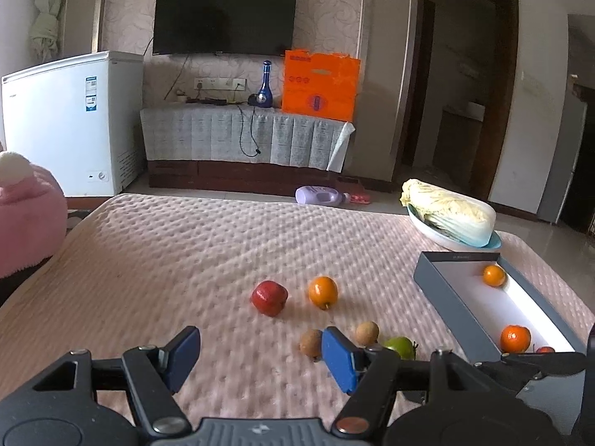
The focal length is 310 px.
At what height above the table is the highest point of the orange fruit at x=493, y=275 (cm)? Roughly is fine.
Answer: 3 centimetres.
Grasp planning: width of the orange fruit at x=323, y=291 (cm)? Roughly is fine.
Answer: 3 centimetres.
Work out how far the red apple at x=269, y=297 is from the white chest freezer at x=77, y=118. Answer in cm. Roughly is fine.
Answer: 169 centimetres.
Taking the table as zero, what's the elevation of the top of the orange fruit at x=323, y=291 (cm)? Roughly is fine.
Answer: 3 centimetres.
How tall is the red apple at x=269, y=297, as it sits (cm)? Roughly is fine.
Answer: 3 centimetres.
